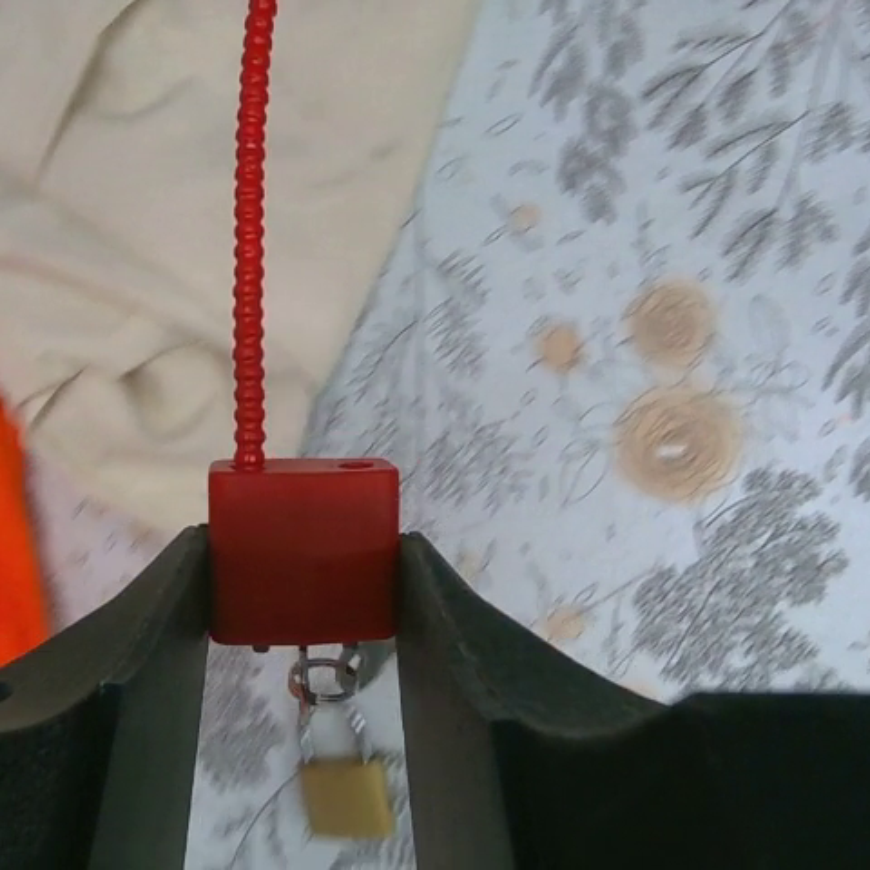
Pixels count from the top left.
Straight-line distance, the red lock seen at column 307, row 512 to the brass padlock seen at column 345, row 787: 22.7 centimeters.
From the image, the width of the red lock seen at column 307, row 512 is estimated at 3.1 centimeters.
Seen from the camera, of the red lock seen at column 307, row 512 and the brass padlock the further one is the brass padlock.
